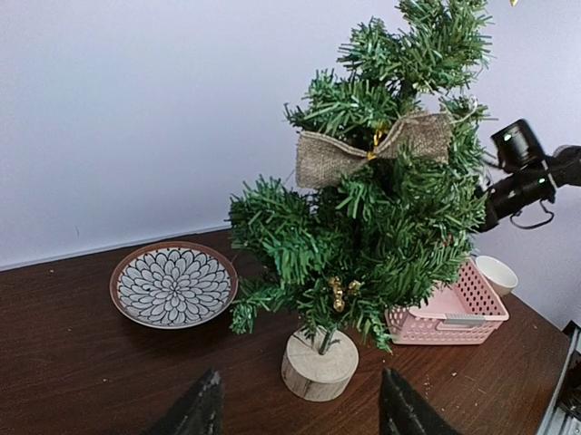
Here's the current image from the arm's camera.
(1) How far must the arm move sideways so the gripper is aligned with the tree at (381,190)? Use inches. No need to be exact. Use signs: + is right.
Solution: 2
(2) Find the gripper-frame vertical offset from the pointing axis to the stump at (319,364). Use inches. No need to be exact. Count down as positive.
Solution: 8
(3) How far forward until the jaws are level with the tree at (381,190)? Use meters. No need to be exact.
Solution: 0.12
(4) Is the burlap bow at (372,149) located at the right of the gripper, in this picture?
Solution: Yes
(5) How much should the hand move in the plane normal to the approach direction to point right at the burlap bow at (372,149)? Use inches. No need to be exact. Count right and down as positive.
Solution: [2, -2]
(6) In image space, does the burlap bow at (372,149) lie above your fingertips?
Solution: Yes
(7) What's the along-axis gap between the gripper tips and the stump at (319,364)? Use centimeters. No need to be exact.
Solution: 18
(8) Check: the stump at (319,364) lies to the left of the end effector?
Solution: No
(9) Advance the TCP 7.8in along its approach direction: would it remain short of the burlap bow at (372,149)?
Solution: No
